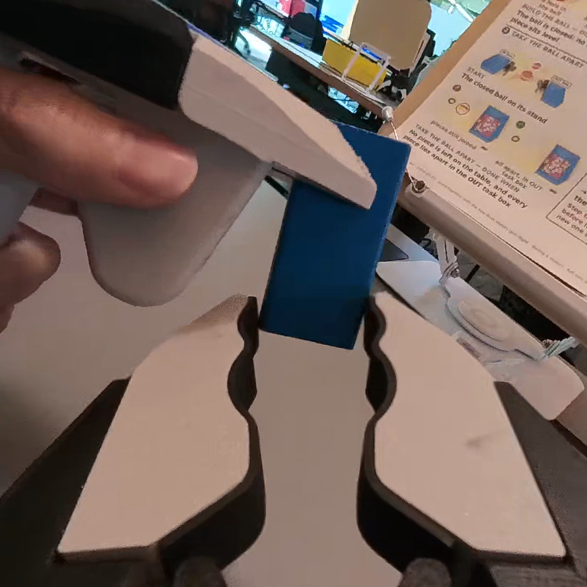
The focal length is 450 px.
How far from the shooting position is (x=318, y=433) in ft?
0.802

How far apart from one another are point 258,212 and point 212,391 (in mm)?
385

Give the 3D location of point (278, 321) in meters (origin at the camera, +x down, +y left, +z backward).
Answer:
(0.009, 0.004, -0.130)

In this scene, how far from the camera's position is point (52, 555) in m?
0.060

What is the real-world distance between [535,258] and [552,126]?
4.39 inches

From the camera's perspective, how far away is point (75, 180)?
9.3 cm

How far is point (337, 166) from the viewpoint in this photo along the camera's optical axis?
0.360ft

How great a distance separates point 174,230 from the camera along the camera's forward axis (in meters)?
0.106

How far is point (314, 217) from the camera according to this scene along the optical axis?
0.408ft

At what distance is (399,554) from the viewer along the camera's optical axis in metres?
0.069

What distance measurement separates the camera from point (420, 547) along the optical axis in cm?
6.4

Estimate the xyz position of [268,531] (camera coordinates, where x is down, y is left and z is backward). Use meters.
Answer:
(0.104, 0.011, -0.185)

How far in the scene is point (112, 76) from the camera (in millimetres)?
89

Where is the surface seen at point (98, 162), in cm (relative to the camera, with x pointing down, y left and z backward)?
(-2.5, 3.8, -9.1)

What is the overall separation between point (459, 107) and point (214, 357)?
1.195ft
